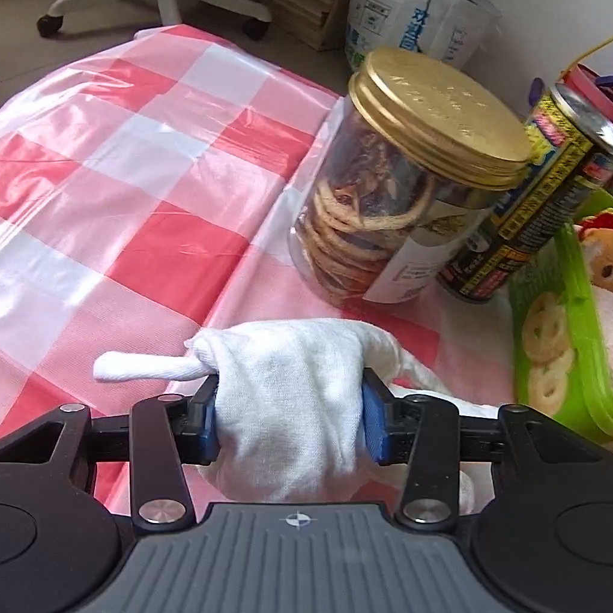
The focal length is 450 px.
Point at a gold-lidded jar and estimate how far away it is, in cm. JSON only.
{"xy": [423, 152], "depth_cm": 15.0}
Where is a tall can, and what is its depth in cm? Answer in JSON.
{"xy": [576, 147], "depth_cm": 16.7}
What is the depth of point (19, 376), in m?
0.15
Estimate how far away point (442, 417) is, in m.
0.09
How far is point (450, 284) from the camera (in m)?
0.25
